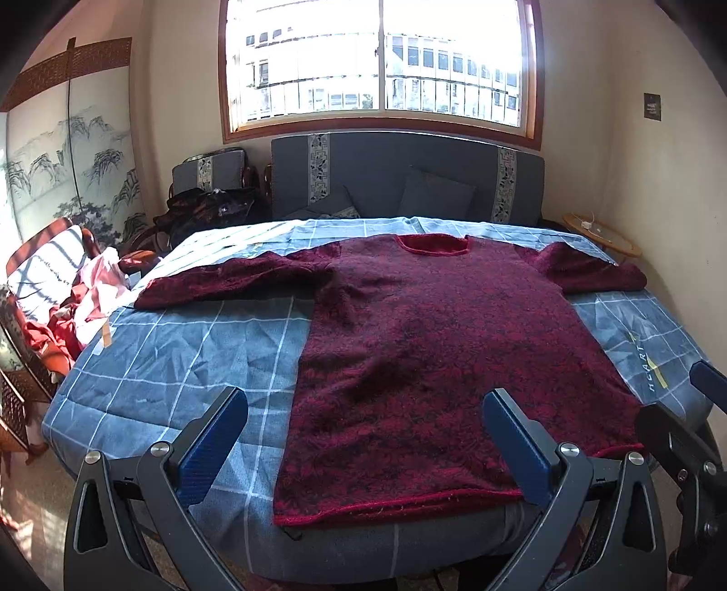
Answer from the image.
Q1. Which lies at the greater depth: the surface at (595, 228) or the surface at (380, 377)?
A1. The surface at (595, 228)

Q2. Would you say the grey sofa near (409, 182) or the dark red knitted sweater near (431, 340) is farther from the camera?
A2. The grey sofa

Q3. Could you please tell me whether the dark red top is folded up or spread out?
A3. Spread out flat

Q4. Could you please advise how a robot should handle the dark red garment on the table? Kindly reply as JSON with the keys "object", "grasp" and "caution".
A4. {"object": "dark red long-sleeved top", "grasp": "pinch the fabric gently at a hem or sleeve edge", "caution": "lift slowly and avoid pulling the tablecloth along with it"}

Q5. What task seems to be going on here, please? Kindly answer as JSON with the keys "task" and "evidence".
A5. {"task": "probably folding a garment", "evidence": "a long-sleeved top is on a cloth-covered table with gripper arms in front of it"}

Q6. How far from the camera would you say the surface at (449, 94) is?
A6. 1336 mm

